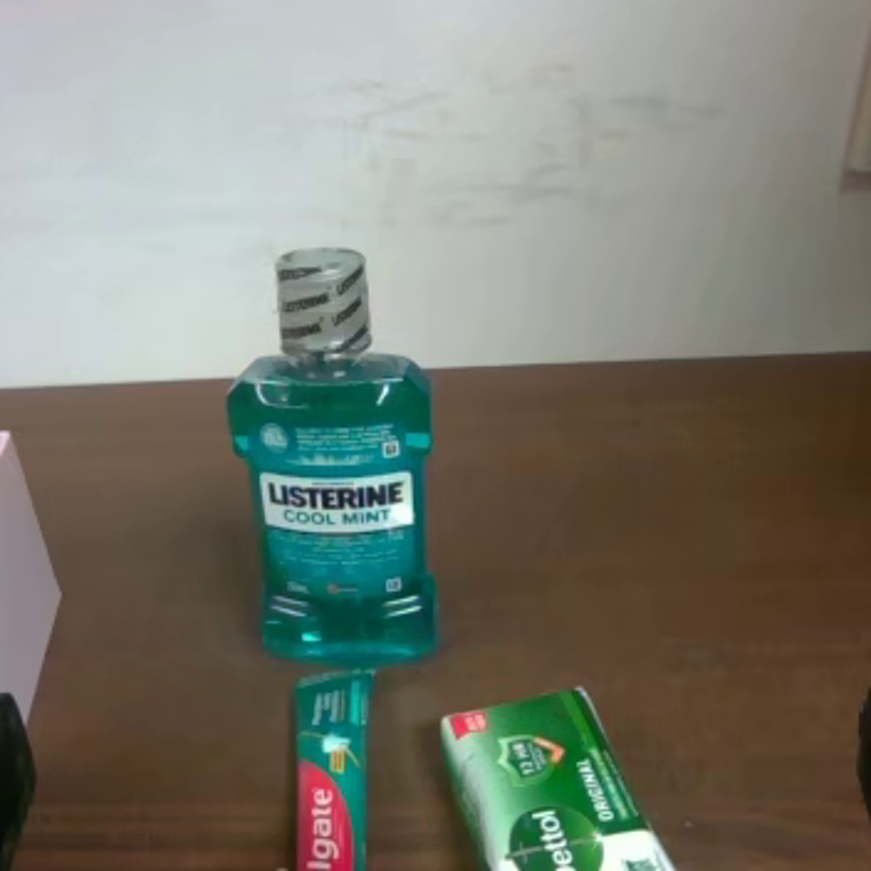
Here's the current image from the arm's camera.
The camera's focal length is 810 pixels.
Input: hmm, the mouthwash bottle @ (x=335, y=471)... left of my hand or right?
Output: Left
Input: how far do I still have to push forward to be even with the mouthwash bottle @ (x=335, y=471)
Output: Approximately 20.5 cm
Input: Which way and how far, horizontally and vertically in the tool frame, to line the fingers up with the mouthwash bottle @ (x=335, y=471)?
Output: Left 3.1 cm; down 6.8 cm
